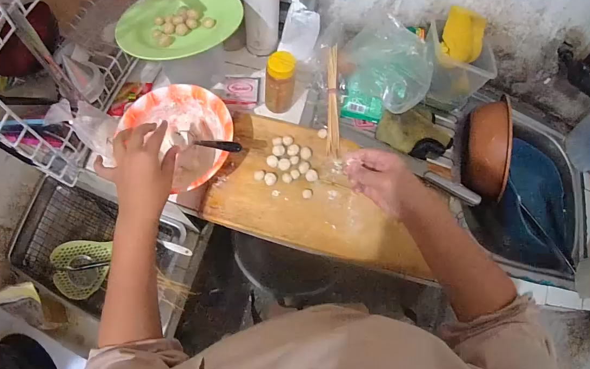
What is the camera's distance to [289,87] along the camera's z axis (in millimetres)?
540

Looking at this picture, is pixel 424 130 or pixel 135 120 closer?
pixel 135 120

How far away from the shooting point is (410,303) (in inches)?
63.41

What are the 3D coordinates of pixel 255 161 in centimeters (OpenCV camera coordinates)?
(-6.3, -3.6, 52.1)

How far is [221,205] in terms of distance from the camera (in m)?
0.496

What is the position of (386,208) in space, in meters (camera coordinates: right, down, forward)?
(0.120, 0.032, 0.423)

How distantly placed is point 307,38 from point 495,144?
1.322ft

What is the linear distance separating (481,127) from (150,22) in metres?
0.612

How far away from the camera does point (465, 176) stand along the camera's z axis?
59.5cm

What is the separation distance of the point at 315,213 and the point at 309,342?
253 millimetres

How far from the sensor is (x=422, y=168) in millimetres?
553

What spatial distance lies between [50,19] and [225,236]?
928 millimetres

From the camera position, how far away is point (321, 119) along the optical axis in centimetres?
60.3

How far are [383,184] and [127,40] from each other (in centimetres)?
41.1

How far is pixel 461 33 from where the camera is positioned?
0.484 m

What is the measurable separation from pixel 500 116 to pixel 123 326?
2.293 ft

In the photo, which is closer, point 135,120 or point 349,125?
point 135,120

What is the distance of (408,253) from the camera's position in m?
0.499

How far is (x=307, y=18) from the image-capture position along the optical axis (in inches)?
20.17

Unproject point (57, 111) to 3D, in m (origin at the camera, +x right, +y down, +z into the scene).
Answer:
(-0.333, -0.102, 0.373)
